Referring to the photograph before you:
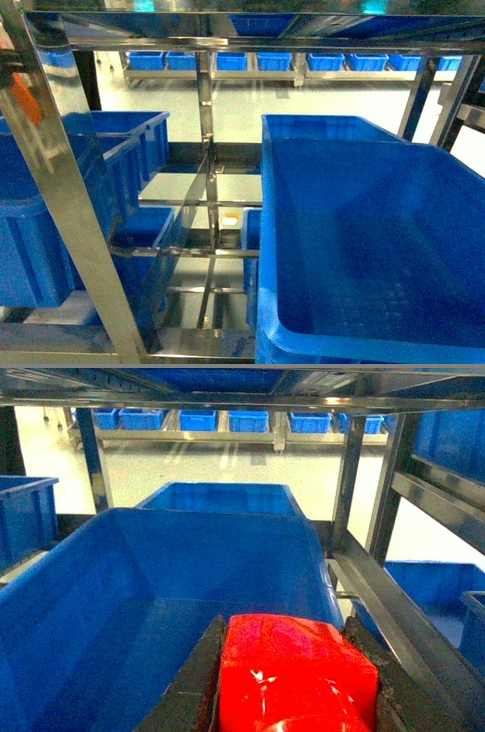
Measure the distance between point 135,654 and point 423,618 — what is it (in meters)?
0.439

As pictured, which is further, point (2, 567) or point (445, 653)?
point (2, 567)

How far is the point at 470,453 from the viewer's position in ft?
2.306

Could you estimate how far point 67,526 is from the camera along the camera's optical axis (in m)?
1.055

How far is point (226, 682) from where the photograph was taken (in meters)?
0.073

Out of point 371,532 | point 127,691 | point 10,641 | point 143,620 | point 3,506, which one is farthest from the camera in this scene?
point 371,532

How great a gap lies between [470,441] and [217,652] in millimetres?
802

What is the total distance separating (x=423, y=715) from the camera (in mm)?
67

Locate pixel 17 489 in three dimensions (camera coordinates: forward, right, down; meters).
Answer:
(0.841, -0.506, -0.134)

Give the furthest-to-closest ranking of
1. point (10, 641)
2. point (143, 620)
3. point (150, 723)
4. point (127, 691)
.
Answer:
point (143, 620) > point (127, 691) > point (10, 641) > point (150, 723)

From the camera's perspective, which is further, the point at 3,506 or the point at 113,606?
the point at 3,506

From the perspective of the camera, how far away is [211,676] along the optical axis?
0.238 ft

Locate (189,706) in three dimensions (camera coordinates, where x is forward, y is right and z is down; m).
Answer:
(0.066, -0.009, 0.028)

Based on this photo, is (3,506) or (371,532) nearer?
(3,506)

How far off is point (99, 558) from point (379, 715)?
531 mm

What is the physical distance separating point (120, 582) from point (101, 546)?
0.090m

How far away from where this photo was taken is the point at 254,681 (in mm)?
72

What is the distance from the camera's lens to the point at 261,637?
8.5 centimetres

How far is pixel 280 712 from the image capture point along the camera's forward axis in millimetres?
67

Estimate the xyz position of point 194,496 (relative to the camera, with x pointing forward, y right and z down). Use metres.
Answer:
(1.011, -0.131, -0.144)

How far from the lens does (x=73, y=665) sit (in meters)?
0.478

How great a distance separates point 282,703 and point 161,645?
0.506 m

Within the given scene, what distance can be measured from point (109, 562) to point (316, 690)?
55.6cm
